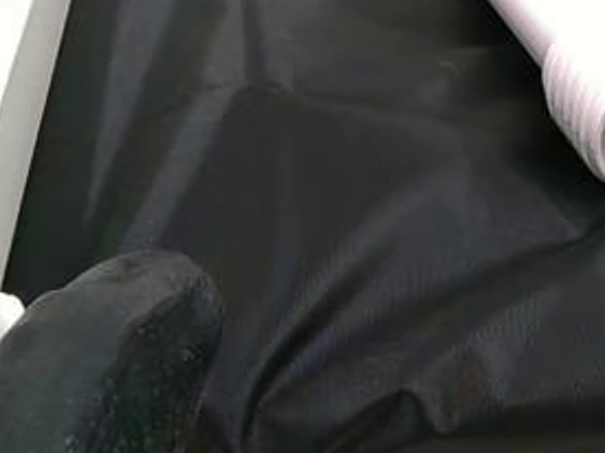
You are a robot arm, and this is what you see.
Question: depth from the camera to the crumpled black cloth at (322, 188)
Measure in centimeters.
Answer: 21 cm

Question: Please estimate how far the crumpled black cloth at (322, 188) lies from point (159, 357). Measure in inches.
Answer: 5 in

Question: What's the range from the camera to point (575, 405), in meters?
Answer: 0.18 m

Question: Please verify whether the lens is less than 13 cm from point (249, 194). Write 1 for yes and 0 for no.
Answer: 0

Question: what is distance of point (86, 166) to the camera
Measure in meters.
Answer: 0.21 m

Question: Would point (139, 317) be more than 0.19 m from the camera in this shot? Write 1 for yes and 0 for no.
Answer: 0

